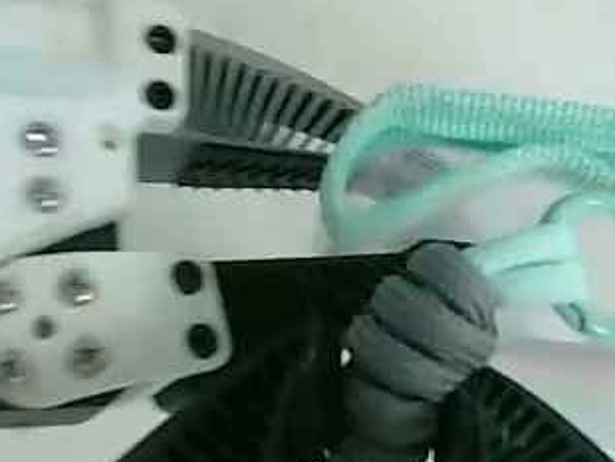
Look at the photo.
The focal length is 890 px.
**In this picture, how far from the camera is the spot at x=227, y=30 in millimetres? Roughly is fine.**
Close to 353 mm.

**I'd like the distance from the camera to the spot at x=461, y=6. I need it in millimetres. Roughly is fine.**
380 mm.

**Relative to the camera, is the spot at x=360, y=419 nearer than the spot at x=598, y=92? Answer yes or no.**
yes

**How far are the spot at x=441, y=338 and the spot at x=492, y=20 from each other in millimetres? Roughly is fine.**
~286 mm

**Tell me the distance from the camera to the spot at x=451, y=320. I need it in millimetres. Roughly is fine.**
Roughly 126 mm.

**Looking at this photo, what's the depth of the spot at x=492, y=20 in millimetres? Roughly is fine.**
Approximately 382 mm.

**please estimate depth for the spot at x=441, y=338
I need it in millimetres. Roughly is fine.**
Approximately 124 mm.

